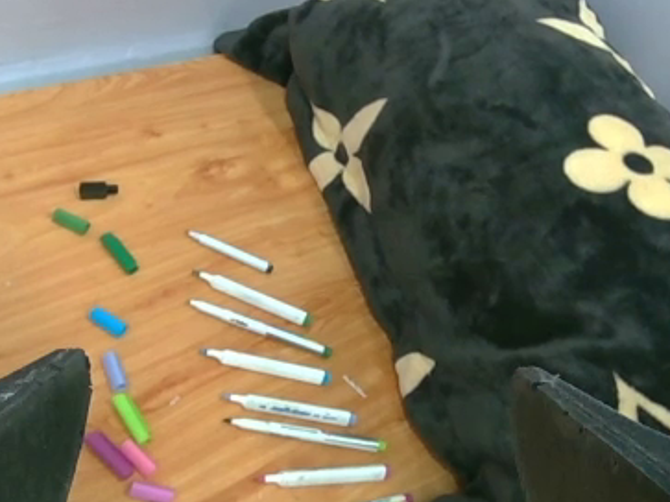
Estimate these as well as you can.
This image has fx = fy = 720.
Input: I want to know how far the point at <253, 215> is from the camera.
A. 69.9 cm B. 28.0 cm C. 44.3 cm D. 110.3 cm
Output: A.
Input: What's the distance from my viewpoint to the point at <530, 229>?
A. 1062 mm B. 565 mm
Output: B.
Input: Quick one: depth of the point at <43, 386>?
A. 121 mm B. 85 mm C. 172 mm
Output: A.
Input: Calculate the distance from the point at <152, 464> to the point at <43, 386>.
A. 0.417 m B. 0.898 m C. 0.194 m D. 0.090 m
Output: A.
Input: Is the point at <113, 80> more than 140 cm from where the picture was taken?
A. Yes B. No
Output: B.
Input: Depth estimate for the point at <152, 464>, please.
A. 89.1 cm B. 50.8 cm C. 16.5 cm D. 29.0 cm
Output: B.
